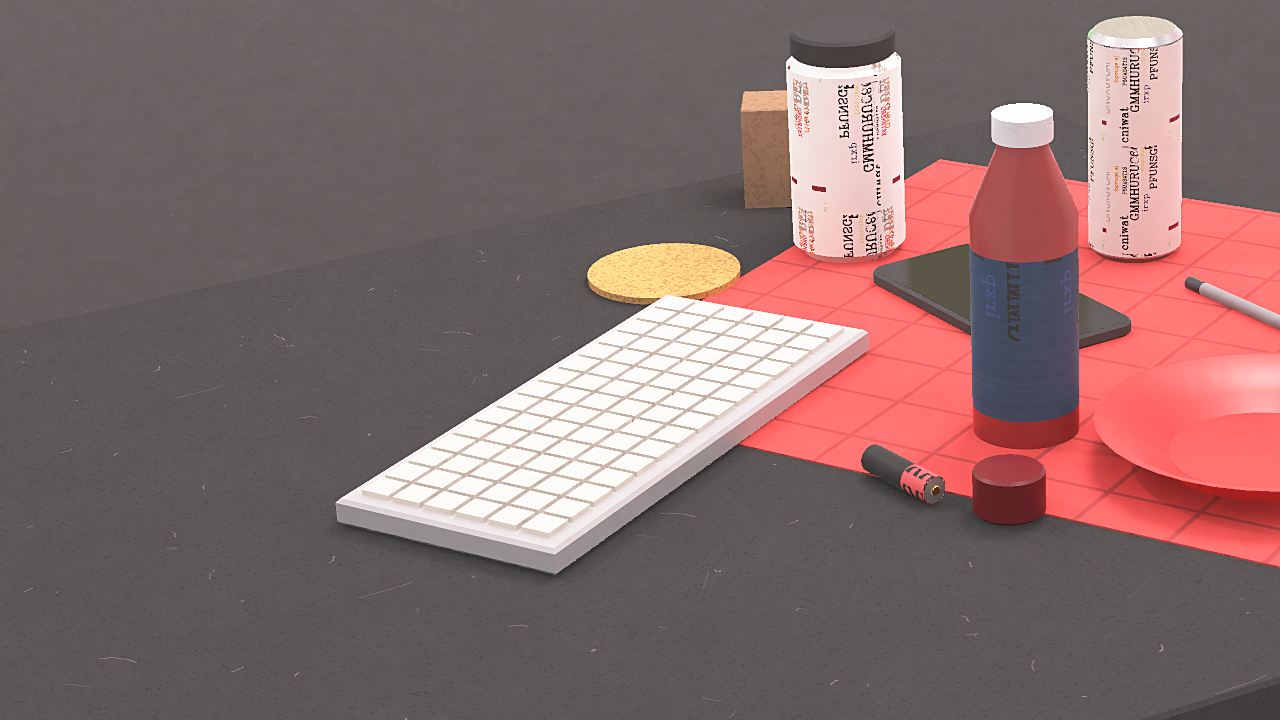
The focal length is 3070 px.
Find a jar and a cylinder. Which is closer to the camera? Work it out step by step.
Jar: at (846, 138), depth ~ 175.6 cm
Cylinder: at (1009, 489), depth ~ 144.7 cm
Depths: 144.7 < 175.6
Answer: cylinder
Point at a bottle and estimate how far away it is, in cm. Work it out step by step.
Location: (1024, 288)
Endpoints: (1024, 103), (1024, 448)
Apparent span = 448 - 103 = 345 px
True span ~ 17.3 cm
Depth = focal length * true span / apparent span = 3070 * 17.3 / 345 = 153.9 cm
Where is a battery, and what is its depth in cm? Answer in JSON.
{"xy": [903, 474], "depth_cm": 149.0}
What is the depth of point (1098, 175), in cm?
175.3
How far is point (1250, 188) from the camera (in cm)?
450.1
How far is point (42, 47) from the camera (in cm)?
557.5
